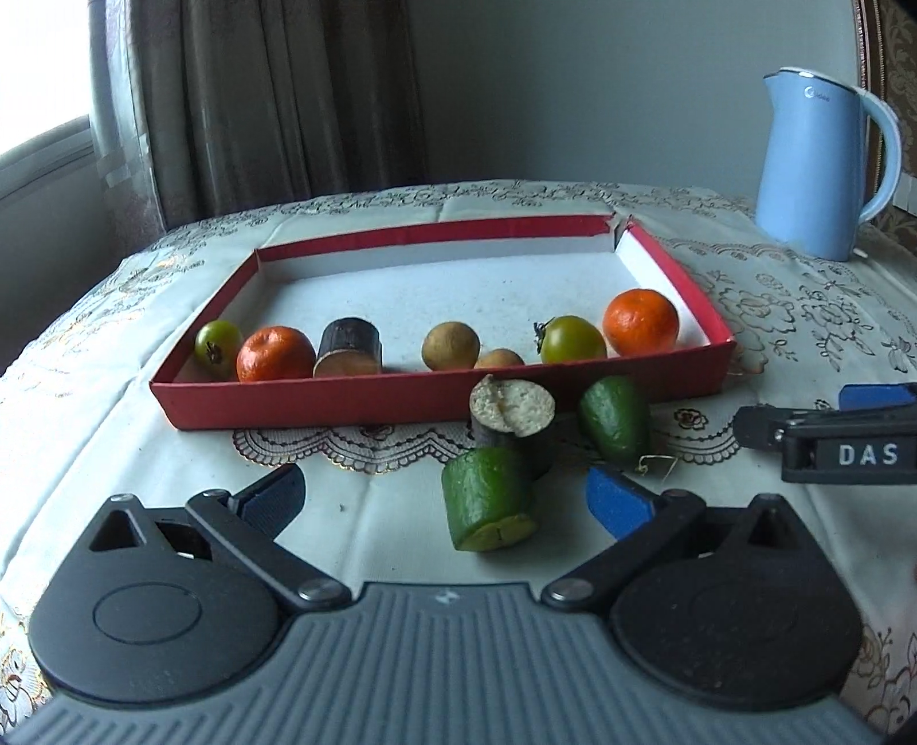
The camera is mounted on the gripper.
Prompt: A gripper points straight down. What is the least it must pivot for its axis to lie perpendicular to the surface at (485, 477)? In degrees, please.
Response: About 10°

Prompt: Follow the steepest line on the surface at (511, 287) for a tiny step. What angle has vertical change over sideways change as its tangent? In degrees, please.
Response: About 2°

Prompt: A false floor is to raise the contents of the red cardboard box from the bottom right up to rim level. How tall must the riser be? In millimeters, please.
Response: About 32 mm

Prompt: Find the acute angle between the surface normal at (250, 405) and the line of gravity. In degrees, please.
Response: About 86°

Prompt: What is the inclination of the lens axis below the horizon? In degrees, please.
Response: About 39°

